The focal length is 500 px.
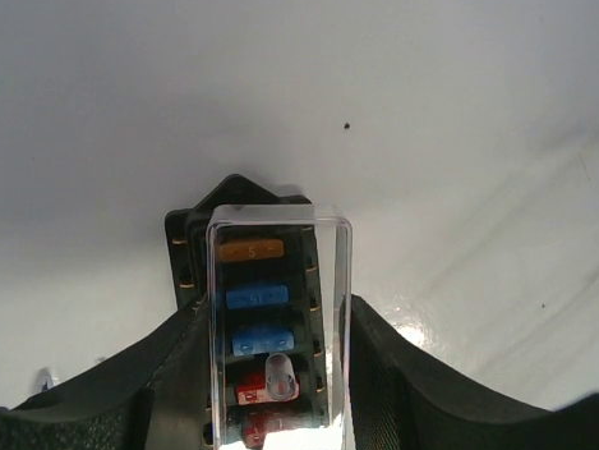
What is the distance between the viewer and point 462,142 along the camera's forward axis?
19.5 cm

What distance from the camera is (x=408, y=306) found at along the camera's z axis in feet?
0.67

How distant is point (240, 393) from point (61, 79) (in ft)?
0.39

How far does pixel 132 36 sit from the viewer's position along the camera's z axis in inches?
6.46

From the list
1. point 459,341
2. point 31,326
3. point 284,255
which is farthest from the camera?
point 459,341

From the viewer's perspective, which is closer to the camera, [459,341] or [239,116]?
[239,116]

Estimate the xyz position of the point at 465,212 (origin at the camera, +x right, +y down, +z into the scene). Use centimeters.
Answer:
(6.6, -0.5, 20.1)

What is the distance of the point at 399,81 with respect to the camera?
18.5 centimetres

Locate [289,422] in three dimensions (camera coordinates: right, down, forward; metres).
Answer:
(-0.003, 0.066, 0.166)

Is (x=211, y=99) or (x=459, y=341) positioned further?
(x=459, y=341)

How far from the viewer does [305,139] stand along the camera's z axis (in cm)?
18.3

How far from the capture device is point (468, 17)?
186mm

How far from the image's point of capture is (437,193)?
19.7cm

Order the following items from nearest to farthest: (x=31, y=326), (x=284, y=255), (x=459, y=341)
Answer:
(x=284, y=255) → (x=31, y=326) → (x=459, y=341)

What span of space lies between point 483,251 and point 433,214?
0.092 feet

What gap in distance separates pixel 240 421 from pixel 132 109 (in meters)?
0.11

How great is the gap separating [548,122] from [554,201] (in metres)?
0.03

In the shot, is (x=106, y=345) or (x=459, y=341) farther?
(x=459, y=341)

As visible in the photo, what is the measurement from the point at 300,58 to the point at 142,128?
0.197 ft

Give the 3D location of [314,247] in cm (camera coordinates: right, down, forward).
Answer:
(0.5, 0.7, 15.8)

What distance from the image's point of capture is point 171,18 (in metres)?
0.17

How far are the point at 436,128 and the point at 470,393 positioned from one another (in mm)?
133

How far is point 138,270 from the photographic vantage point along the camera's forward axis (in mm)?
180
